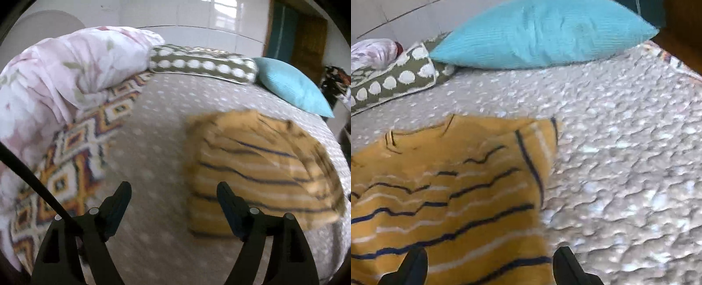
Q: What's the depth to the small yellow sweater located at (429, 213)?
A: around 0.179 meters
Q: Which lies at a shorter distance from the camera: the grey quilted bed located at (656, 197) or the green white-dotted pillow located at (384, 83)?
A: the grey quilted bed
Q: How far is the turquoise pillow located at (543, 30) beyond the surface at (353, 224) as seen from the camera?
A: around 0.202 meters
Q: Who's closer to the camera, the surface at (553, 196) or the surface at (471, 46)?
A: the surface at (553, 196)
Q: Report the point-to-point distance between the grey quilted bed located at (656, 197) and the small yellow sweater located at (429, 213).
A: around 0.186 meters
